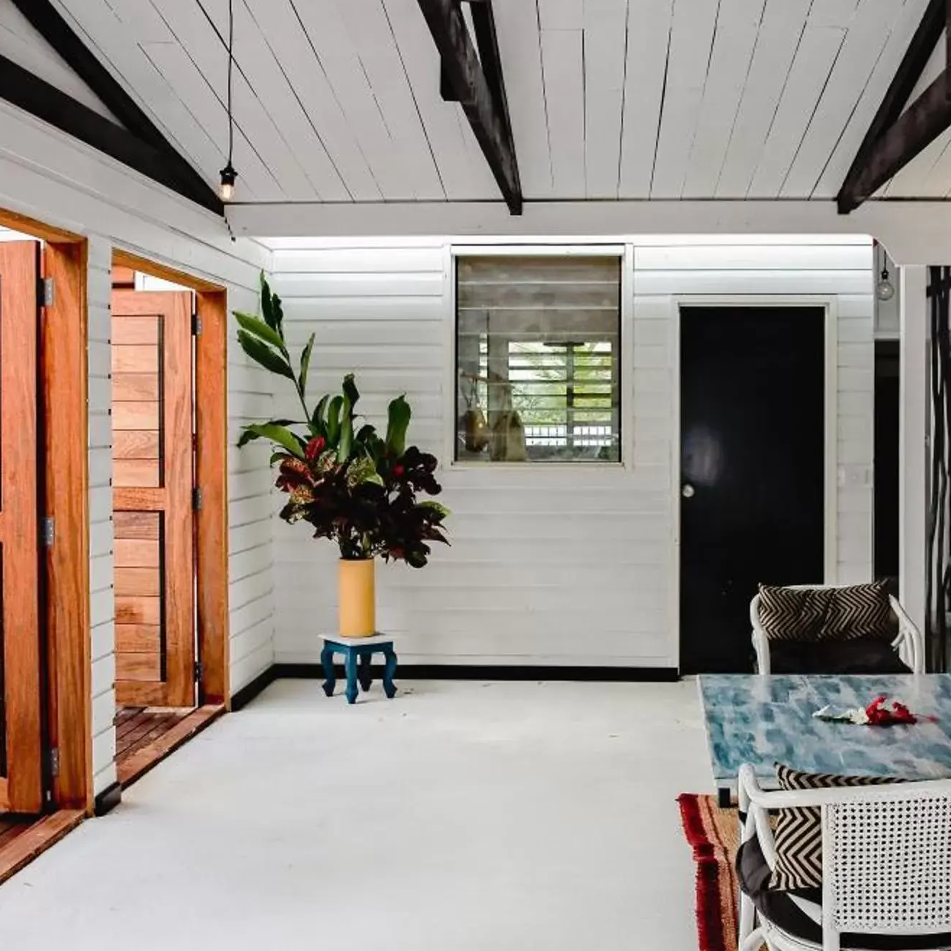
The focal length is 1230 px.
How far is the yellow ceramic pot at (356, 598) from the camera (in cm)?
618.4
